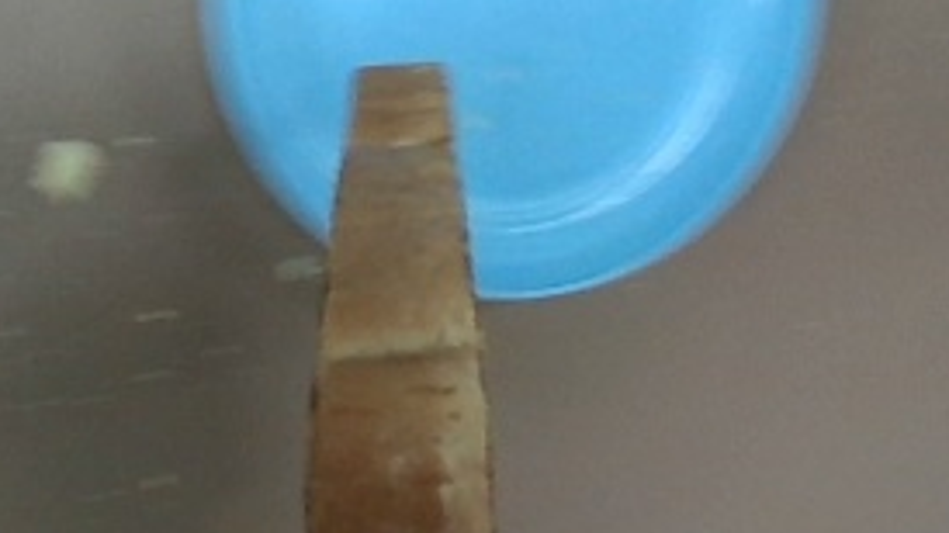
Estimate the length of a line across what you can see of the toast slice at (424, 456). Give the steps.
Physical size ≈ 1.7 cm
Endpoints: (309, 456), (493, 456)
Size in pixels = 493 − 309 = 184 px
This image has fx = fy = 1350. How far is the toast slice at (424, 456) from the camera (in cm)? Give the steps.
Depth = focal length × physical size ÷ size in pixels = 1350 × 1.7 ÷ 184 = 12.5 cm
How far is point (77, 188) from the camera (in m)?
0.435
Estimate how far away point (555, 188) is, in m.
0.468
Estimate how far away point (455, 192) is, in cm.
16.8
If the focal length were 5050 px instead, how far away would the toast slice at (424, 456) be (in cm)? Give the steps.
Depth = focal length × physical size ÷ size in pixels = 5050 × 1.7 ÷ 184 = 46.7 cm
